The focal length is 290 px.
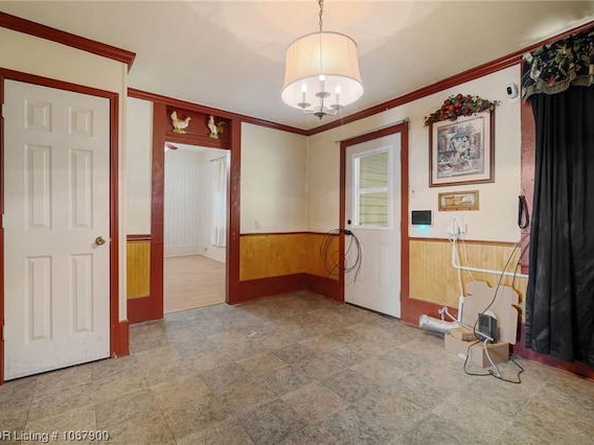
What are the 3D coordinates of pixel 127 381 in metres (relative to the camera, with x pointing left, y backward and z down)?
(1.21, -2.03, 1.13)

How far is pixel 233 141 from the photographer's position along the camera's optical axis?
394cm

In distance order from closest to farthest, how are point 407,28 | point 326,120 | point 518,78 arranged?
1. point 407,28
2. point 518,78
3. point 326,120

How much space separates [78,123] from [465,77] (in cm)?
341

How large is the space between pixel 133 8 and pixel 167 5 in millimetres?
246

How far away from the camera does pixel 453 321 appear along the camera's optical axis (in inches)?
114

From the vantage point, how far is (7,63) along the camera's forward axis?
6.57ft

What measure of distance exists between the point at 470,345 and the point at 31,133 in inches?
148

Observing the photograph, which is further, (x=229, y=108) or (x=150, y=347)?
(x=229, y=108)

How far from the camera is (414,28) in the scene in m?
2.16

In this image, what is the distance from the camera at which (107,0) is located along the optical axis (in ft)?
6.07

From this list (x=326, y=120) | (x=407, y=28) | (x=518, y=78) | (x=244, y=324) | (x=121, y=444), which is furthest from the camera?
(x=326, y=120)

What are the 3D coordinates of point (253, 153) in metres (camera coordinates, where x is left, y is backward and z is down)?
(0.63, -4.15, -0.99)

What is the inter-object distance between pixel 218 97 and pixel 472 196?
290cm

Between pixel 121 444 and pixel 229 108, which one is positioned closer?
pixel 121 444

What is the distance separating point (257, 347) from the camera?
2637 mm

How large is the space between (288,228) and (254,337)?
1996mm

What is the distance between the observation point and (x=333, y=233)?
4.23m

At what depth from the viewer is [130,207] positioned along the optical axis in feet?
10.5

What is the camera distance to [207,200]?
25.8ft

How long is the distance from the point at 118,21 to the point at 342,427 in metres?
3.03

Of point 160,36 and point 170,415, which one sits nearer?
point 170,415

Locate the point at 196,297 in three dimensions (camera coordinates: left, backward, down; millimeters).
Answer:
(1459, -4169, 1077)
